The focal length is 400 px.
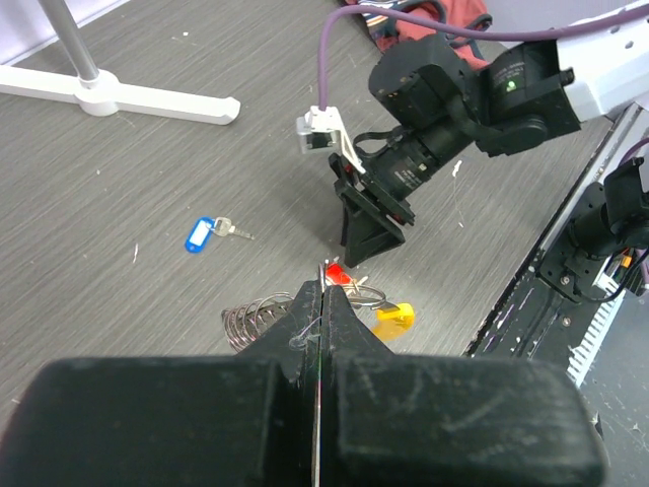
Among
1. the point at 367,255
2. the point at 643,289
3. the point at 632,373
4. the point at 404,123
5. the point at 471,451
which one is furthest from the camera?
the point at 643,289

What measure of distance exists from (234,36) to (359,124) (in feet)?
0.792

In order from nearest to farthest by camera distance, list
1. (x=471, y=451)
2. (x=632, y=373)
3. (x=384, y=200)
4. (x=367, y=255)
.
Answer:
(x=471, y=451) < (x=384, y=200) < (x=367, y=255) < (x=632, y=373)

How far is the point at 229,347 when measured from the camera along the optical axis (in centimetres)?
44.5

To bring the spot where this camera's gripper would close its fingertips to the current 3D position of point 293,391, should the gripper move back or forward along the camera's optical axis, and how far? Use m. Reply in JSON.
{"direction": "back", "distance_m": 0.103}

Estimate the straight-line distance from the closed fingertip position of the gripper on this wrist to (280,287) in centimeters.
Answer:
33.4

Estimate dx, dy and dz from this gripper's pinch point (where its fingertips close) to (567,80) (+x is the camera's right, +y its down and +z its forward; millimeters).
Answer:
(182, -139, 141)

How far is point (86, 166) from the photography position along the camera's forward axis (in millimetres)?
498

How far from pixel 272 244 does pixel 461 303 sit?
252 mm

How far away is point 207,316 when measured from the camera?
0.453 metres

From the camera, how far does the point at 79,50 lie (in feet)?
1.496

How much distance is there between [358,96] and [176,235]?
0.336m

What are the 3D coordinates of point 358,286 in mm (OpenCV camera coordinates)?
(41, 50, 480)

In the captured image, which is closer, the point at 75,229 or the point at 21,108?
the point at 75,229

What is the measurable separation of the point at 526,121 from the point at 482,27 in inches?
18.24

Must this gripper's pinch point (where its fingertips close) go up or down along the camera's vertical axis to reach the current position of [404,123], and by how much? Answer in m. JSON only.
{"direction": "up", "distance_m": 0.128}

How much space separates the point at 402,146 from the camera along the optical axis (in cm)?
38.2

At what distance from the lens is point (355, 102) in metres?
0.596

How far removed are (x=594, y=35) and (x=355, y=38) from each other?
42.8 cm

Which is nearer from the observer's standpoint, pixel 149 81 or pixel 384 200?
pixel 384 200

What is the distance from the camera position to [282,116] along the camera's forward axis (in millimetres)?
568

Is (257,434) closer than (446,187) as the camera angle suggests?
Yes

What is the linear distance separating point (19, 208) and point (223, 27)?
38.8 cm

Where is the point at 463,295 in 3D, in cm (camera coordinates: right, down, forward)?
(17.9, 6.4, 50.8)

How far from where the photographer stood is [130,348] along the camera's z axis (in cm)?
42.9

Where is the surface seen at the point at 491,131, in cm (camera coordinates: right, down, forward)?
(14.0, -9.6, 33.2)

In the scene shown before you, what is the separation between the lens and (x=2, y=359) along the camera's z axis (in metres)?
0.408
